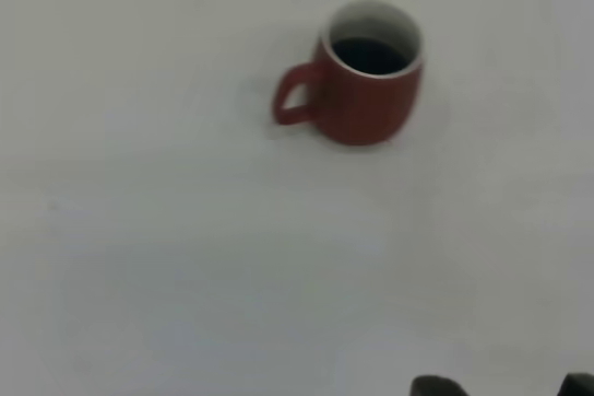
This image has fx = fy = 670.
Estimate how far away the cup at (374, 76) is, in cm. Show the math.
True size ~ 8.7 cm
Endpoints: (312, 57), (418, 91)
Size in the image = sqrt((418 - 312)**2 + (91 - 57)**2) = 111 px
Distance = focal length * true size / size in the image = 670 * 8.7 / 111 = 52.5 cm
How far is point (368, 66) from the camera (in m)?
0.54
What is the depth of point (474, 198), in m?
0.55
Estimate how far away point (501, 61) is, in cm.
61.4
